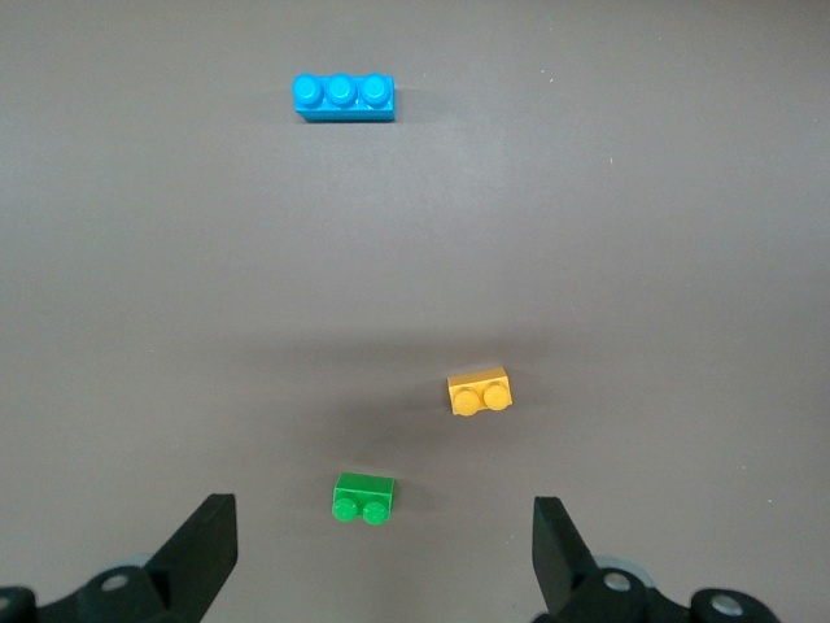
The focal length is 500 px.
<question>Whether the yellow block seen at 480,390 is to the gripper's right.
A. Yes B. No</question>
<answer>A.</answer>
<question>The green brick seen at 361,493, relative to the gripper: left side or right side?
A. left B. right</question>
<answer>A.</answer>
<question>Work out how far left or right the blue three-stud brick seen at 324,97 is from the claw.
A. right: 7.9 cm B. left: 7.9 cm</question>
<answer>B.</answer>
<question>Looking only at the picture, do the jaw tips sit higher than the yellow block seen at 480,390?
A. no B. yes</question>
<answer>A.</answer>
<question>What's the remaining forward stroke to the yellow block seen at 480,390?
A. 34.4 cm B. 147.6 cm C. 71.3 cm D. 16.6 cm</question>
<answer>A.</answer>
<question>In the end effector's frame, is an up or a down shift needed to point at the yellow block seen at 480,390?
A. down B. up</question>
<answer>A.</answer>
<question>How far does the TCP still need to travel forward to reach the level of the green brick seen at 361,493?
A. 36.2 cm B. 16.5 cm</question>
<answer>A.</answer>
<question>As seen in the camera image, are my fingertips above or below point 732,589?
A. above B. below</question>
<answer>A.</answer>
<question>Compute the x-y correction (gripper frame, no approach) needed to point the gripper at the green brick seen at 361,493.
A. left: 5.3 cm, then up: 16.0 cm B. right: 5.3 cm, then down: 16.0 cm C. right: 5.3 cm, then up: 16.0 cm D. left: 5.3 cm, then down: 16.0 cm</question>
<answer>D.</answer>
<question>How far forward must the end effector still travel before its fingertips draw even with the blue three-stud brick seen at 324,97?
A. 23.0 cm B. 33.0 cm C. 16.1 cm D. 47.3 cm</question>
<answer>B.</answer>
